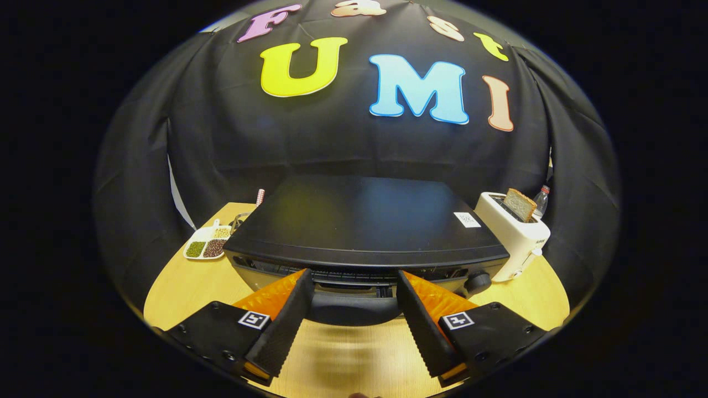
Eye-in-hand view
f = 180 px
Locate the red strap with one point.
not visible
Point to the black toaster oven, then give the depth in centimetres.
(359,221), 19.7 centimetres
